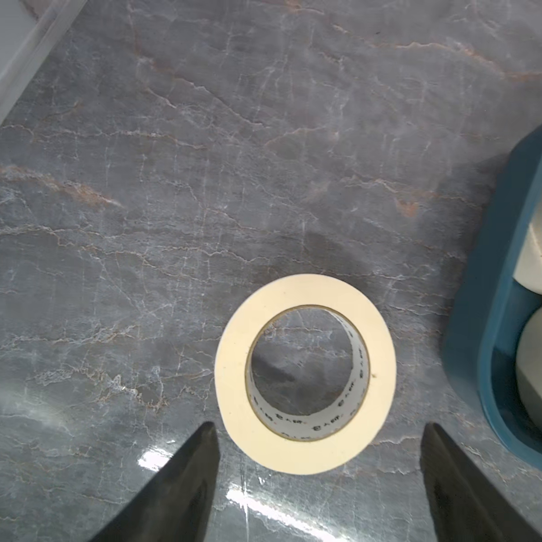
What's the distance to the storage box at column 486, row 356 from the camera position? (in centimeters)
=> 17.3 cm
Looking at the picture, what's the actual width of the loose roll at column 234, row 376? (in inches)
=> 4.5 in
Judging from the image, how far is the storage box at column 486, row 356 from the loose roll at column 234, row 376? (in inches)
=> 5.8 in
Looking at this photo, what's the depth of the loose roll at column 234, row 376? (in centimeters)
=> 18.3 cm
